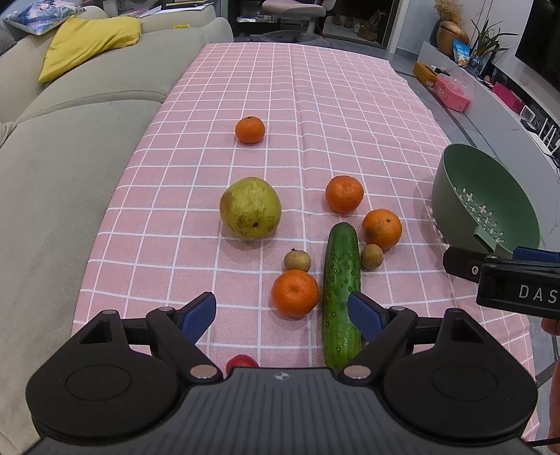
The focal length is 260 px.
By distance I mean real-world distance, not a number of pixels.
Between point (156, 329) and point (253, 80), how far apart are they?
1.868 ft

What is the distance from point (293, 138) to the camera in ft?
1.283

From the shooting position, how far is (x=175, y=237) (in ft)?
0.917

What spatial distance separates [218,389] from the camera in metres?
0.053

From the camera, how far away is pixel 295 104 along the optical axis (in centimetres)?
45.1

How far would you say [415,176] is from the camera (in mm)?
373

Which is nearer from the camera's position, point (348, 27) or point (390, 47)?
point (390, 47)

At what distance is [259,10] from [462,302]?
2782 millimetres

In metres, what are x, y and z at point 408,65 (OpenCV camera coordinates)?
(1.232, -1.648, 1.928)

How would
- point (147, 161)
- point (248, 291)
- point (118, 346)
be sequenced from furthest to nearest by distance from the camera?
point (147, 161) > point (248, 291) > point (118, 346)

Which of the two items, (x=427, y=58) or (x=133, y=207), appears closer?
(x=133, y=207)

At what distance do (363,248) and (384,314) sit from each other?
0.592 feet

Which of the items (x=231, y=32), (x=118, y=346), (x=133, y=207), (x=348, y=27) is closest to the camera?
(x=118, y=346)

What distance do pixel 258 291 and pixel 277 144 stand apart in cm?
23.0

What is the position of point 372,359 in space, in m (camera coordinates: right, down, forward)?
(0.026, 0.036, 0.066)

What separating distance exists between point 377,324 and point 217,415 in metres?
0.080

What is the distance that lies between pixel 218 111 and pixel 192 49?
48.8cm

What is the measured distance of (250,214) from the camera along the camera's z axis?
242mm

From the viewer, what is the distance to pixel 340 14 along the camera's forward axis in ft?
8.419

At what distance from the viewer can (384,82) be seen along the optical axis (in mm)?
582

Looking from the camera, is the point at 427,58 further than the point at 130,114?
Yes

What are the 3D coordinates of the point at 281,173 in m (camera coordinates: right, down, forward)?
(-0.001, -0.083, 0.345)

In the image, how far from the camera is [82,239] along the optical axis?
270 mm
